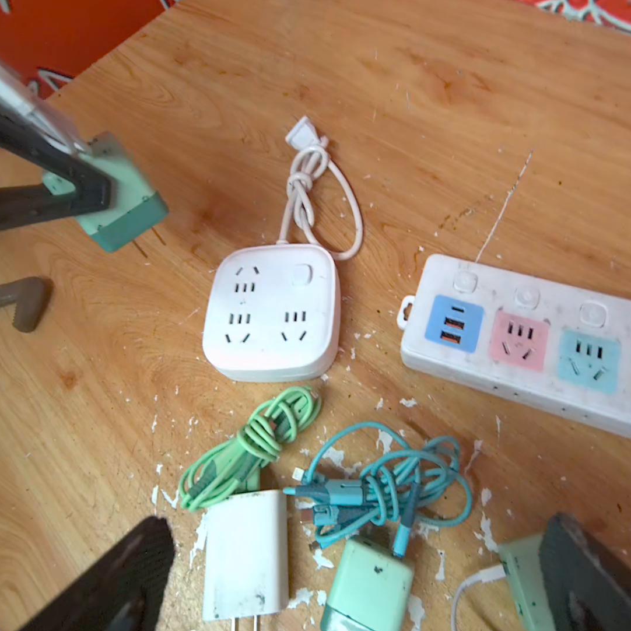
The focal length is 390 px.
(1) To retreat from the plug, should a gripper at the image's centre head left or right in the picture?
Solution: Right
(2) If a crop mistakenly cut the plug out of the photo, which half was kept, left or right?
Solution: Right
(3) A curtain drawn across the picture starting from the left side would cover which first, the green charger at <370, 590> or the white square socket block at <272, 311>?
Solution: The white square socket block
